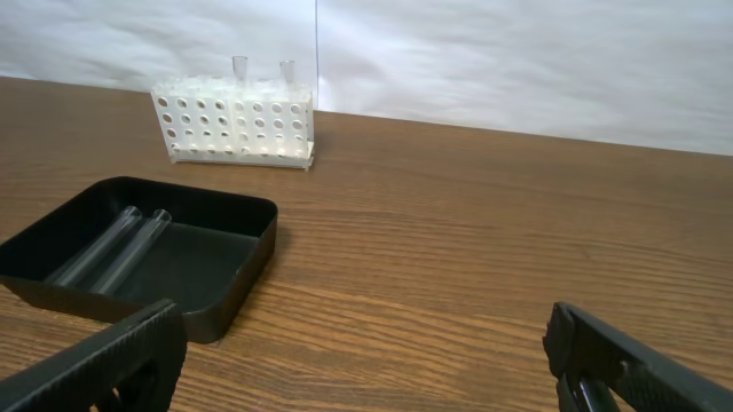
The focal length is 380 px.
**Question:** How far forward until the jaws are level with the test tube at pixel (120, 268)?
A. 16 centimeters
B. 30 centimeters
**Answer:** A.

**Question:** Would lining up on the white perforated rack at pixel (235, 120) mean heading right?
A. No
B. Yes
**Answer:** A.

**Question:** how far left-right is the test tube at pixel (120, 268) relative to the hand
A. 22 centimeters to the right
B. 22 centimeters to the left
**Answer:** B.

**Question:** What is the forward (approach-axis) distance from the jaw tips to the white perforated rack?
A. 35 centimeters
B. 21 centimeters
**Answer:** A.

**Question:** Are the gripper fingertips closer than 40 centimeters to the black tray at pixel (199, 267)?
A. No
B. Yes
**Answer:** B.

